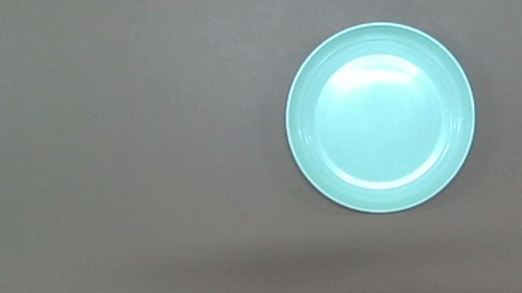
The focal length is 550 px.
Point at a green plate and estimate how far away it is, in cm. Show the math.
Pixel: (382, 99)
Edges: (379, 23), (379, 212)
Apparent size = 212 − 23 = 189 px
True size ≈ 19.7 cm
Depth = focal length × true size ÷ apparent size = 550 × 19.7 ÷ 189 = 57.3 cm
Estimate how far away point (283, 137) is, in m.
0.59
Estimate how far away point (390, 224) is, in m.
0.61
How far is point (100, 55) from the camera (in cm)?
58.0
